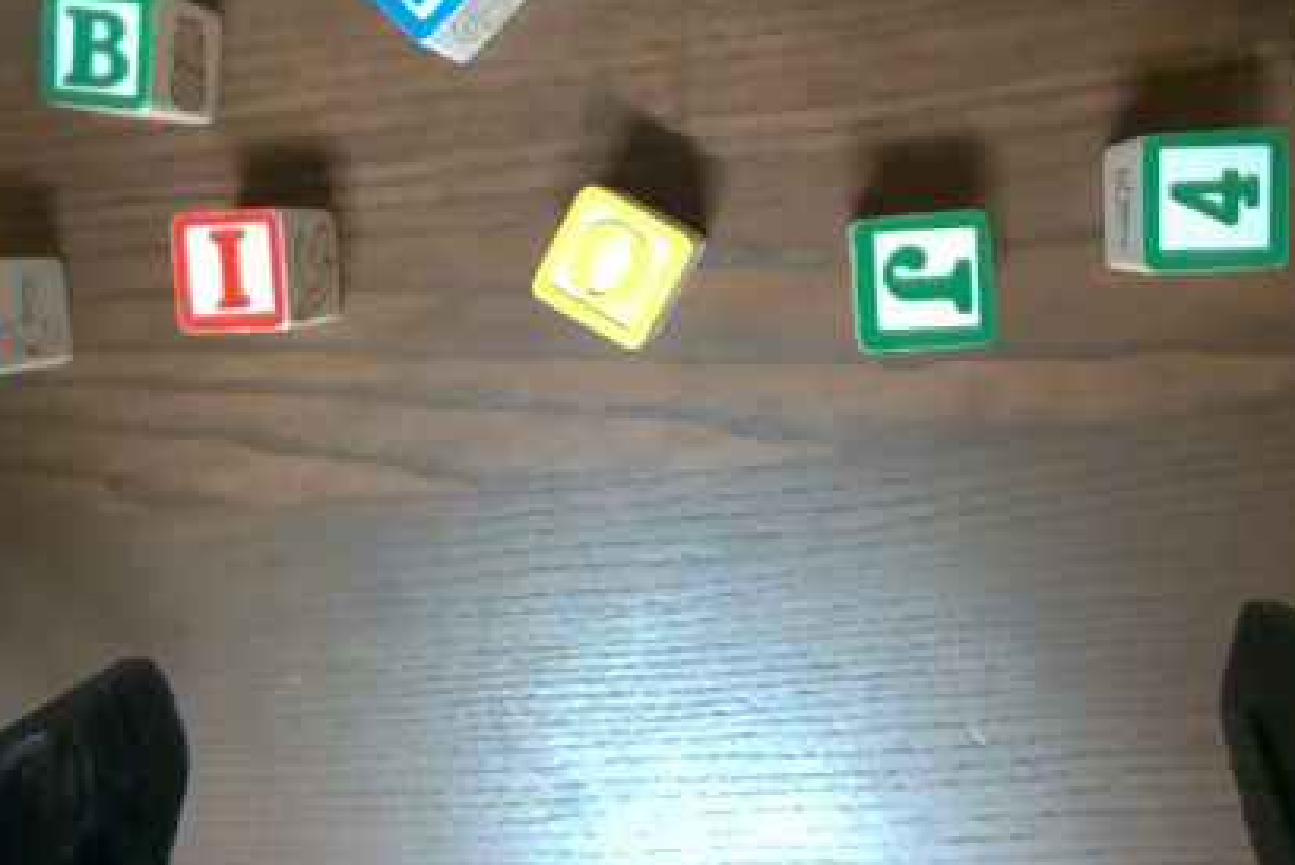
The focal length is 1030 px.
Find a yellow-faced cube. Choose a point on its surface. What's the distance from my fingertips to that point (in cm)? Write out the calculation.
Where the fingertips would meet: pixel (668, 724), depth ≈ 9.5 cm
Yellow-faced cube: pixel (622, 258), depth ≈ 24.0 cm
Forward = object depth − fingertip depth = 24.0 − 9.5 = 14.5 cm
Right of the fingertips ≈ -1.1 cm
Down from the fingertips ≈ -5.5 cm
Distance = √(forward² + right² + down²) = √(14.5² + (-1.1)² + (-5.5)²) = 15.5 cm
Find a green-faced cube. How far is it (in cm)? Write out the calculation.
Pixel: (1192, 182)
Edge pixels: (1195, 134), (1195, 270)
Apparent span = 270 − 134 = 136 px
Physical span ≈ 2.9 cm
Depth = focal length × physical span ÷ apparent span = 1030 × 2.9 ÷ 136 = 22.0 cm
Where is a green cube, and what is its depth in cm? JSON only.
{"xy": [128, 39], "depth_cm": 25.0}
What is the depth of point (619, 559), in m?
0.279
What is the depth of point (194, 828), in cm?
30.6
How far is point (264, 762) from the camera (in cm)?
30.1
